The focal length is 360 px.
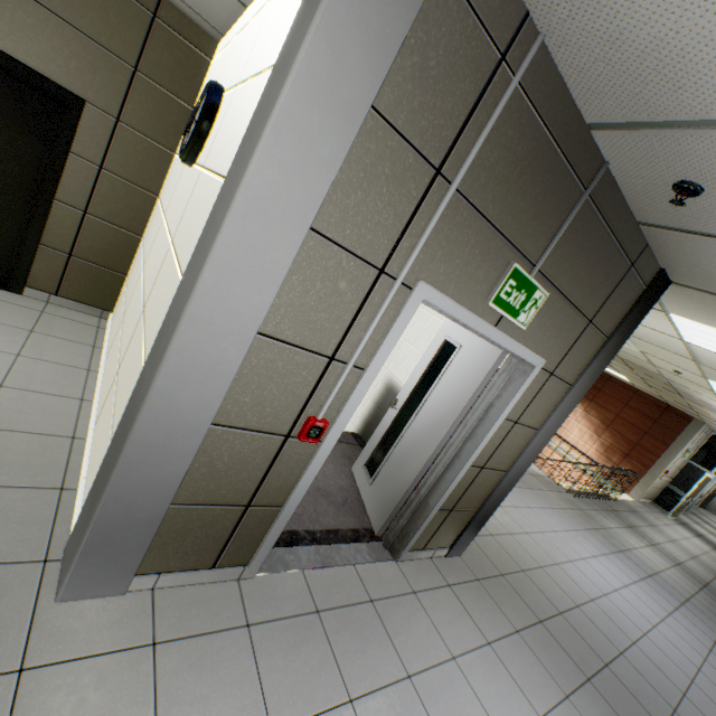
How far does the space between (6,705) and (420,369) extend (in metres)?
3.40

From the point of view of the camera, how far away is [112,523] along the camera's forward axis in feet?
5.43

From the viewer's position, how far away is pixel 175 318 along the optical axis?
145 centimetres

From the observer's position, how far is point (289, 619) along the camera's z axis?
2.24 meters

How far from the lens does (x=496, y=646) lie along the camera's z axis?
2945mm

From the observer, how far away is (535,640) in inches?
128

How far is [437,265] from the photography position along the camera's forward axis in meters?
1.87

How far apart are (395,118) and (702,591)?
1037cm

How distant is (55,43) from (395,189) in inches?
153

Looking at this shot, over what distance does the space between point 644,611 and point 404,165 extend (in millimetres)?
6693

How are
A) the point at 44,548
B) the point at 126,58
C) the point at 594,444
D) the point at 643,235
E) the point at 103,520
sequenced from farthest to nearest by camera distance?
the point at 594,444 > the point at 126,58 > the point at 643,235 > the point at 44,548 > the point at 103,520

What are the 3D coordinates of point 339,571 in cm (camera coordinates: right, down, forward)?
(-14, 166, 279)

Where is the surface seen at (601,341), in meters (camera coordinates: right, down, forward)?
(2.10, -0.14, 3.09)

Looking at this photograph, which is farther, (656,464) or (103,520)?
(656,464)

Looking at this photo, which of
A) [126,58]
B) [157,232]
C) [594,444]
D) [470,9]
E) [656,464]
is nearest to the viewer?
[470,9]

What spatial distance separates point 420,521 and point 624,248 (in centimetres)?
268

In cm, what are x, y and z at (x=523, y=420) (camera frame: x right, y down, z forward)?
(143, 54, 310)

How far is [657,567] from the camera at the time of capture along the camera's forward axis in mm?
6934

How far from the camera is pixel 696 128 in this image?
1.55m

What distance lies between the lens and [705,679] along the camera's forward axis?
165 inches

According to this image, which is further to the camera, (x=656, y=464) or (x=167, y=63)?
(x=656, y=464)

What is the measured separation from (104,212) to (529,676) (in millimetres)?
5918

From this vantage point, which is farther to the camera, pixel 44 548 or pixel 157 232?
pixel 157 232
